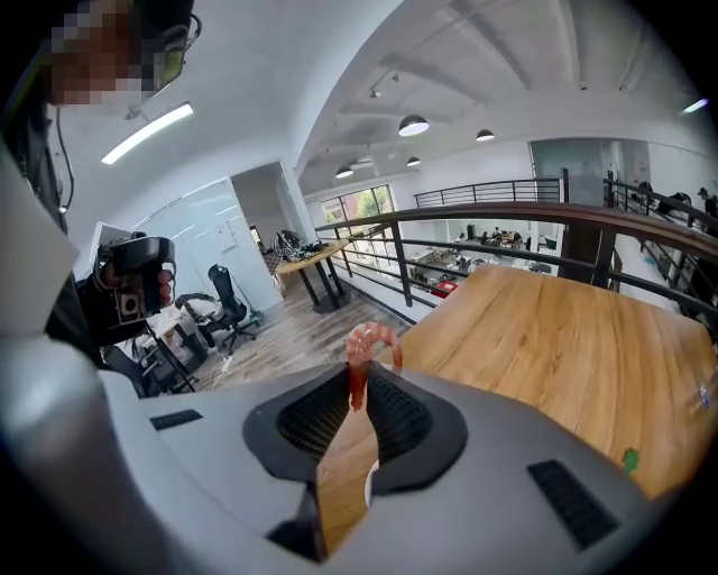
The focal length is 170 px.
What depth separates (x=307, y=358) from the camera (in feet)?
4.952

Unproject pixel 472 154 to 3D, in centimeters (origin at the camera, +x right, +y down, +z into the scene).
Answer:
(338.4, -394.7, 371.0)

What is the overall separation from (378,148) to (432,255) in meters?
4.308

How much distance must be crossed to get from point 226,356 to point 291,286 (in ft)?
6.068

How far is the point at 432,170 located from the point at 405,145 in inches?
64.25

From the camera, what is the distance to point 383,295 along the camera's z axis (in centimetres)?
185.8

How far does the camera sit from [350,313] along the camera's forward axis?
1.950 metres

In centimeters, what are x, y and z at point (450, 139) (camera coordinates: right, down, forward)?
(261.1, -419.8, 358.0)

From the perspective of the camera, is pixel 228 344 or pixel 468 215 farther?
pixel 228 344

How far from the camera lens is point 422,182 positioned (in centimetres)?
573.5

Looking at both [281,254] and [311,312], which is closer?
[281,254]

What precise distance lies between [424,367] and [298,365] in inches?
55.58

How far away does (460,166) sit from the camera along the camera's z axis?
424.3cm

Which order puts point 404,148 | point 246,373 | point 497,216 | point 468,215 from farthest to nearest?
point 404,148 → point 246,373 → point 468,215 → point 497,216

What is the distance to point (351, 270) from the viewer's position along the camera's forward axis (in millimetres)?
2773

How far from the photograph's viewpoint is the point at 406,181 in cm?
611.9

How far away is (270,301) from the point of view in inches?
109.84
